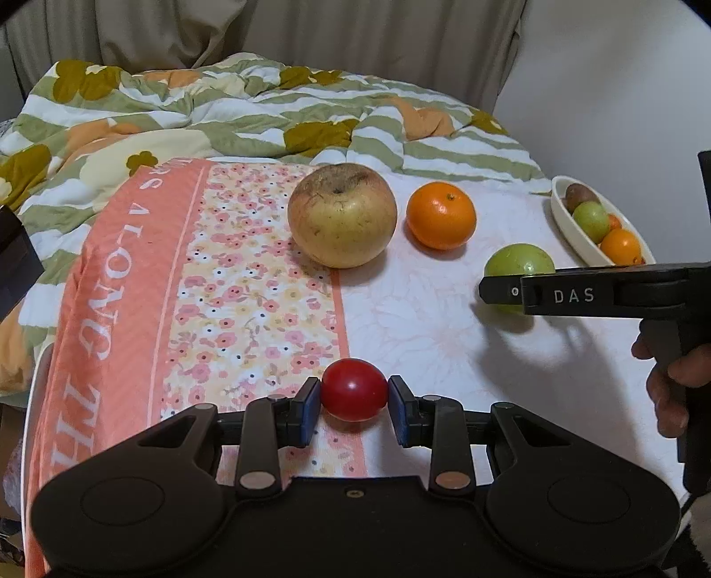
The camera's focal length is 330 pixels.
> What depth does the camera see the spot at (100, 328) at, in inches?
6.4 inches
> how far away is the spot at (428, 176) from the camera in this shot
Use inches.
26.8 inches
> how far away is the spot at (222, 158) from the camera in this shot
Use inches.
22.7 inches
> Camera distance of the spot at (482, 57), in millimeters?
1067 millimeters
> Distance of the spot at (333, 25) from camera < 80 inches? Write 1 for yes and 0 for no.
1
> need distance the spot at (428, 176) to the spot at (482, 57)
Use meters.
0.992 meters
